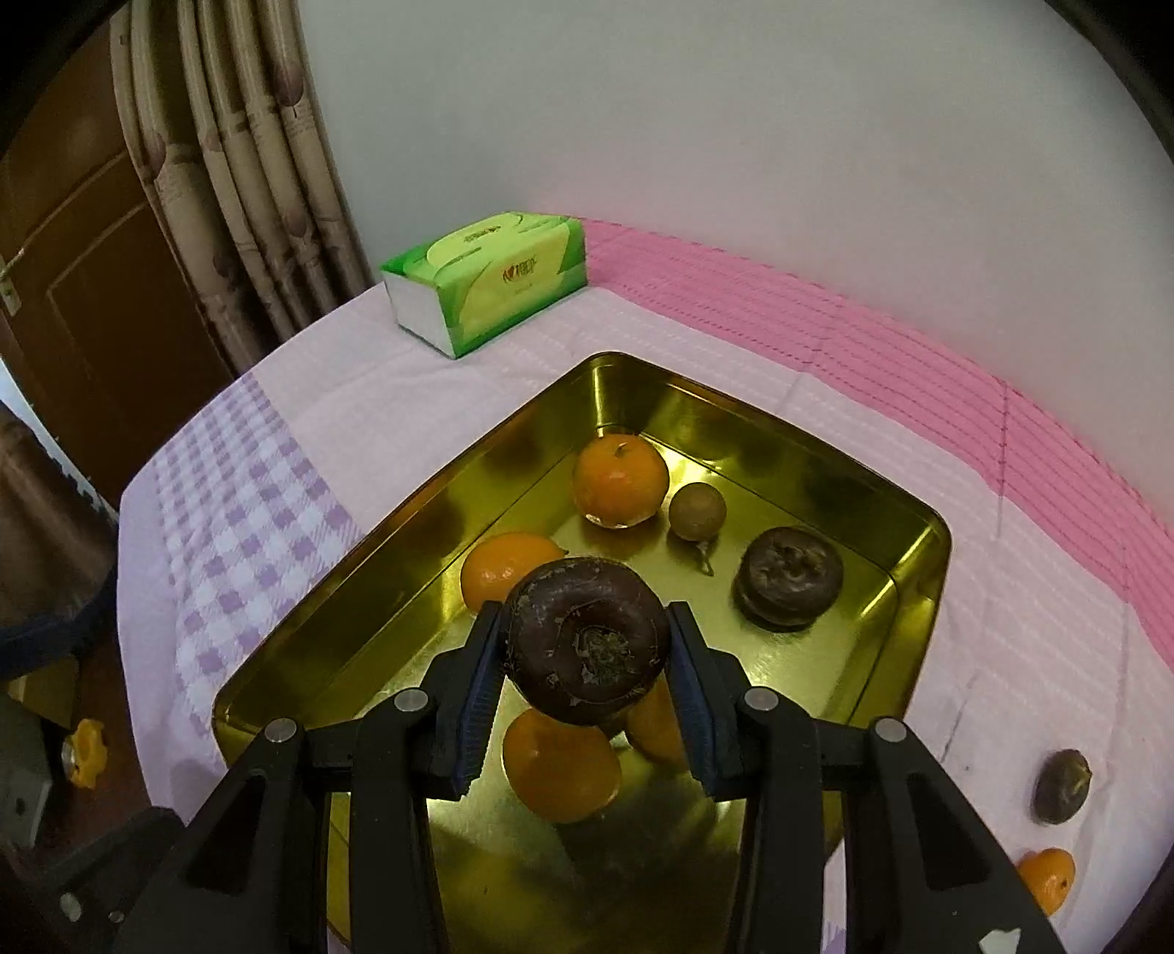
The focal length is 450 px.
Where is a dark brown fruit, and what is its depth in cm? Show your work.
Pixel: (585, 624)
Edges: (535, 569), (631, 704)
Size in the image = sqrt((631 - 535)^2 + (704 - 569)^2) = 166 px
Physical size ≈ 4.0 cm
Distance from the camera = focal length * physical size / size in the image = 450 * 4.0 / 166 = 10.8 cm
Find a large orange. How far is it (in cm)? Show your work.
Pixel: (499, 561)
Edges: (461, 593), (540, 535)
Size in the image = sqrt((540 - 461)^2 + (593 - 535)^2) = 98 px
Physical size ≈ 3.7 cm
Distance from the camera = focal length * physical size / size in the image = 450 * 3.7 / 98 = 17.0 cm
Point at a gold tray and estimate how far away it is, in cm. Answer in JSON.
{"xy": [642, 875], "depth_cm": 11.9}
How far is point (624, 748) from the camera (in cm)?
14.9
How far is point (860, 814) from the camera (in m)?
0.052
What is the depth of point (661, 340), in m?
0.294
